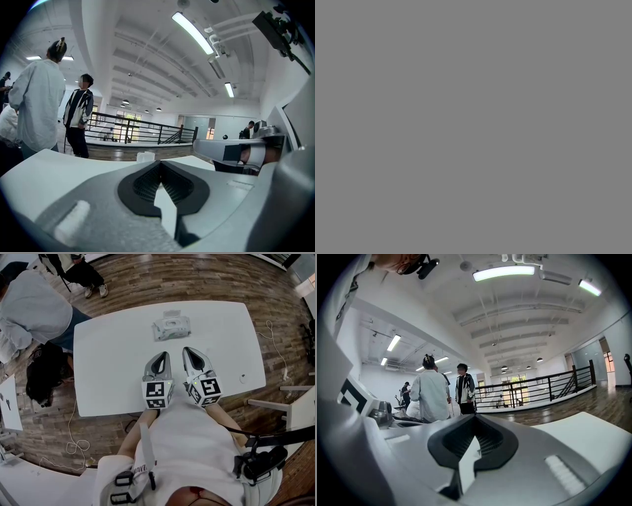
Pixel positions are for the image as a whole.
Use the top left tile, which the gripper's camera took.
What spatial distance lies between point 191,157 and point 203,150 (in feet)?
2.27

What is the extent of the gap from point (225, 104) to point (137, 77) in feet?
16.69

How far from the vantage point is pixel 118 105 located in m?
5.18

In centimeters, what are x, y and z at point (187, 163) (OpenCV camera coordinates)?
(23.6, 29.8, 53.5)

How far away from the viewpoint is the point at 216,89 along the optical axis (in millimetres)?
3183

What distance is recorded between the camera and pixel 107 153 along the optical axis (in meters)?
1.77

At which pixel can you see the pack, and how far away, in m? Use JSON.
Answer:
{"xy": [145, 156], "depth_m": 0.314}

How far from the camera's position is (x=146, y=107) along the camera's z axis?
5636mm

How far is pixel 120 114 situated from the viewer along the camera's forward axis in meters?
5.19

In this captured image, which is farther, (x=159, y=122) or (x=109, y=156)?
(x=159, y=122)

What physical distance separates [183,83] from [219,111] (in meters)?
2.61

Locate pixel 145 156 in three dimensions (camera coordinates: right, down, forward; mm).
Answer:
(-55, 131, 312)

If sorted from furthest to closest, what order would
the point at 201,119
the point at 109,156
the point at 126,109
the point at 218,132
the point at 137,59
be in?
1. the point at 126,109
2. the point at 201,119
3. the point at 218,132
4. the point at 137,59
5. the point at 109,156

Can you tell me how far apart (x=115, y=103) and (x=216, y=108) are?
678.0 centimetres

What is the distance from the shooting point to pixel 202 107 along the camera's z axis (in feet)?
13.90

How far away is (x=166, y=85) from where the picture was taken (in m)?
4.33

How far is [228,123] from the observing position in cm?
306.1

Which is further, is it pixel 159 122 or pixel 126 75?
pixel 159 122
